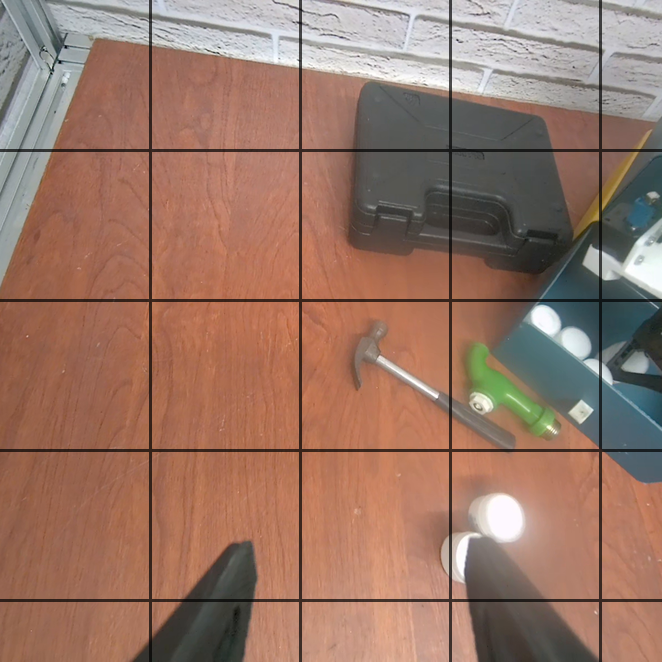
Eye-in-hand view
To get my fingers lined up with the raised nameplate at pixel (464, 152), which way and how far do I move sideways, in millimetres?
108 mm to the right
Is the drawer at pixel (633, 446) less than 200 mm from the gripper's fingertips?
no
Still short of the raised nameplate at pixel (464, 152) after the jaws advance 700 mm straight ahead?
no
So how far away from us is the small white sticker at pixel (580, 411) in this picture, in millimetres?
343 mm
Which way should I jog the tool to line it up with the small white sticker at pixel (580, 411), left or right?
right
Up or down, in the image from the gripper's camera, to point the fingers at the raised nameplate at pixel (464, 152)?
up
